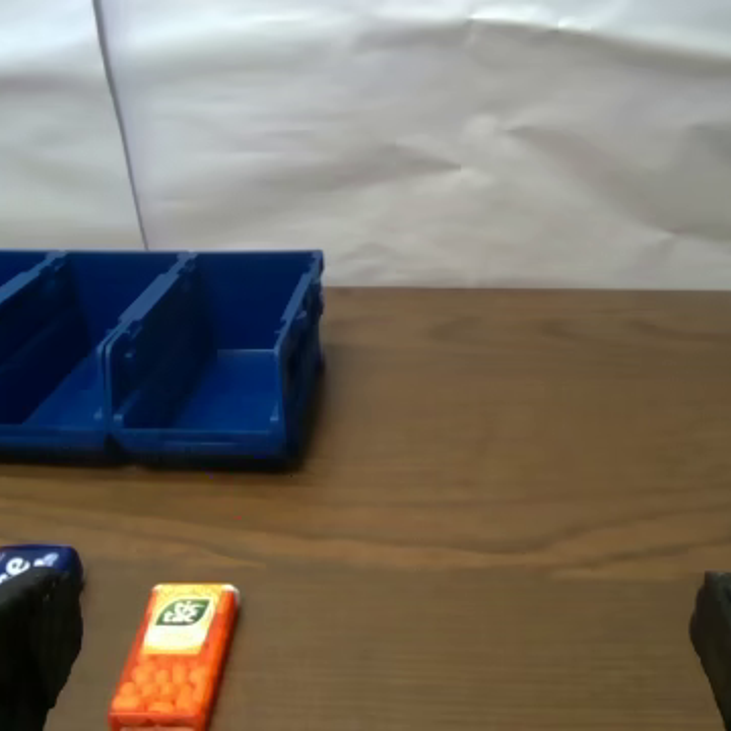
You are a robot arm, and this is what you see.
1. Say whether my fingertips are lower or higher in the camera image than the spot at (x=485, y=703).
higher
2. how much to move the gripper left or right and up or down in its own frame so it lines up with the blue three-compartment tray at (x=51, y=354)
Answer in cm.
24.3 left and 13.4 down
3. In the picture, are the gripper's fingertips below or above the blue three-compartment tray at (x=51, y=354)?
below
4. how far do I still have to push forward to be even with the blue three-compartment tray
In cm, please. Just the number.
33.3
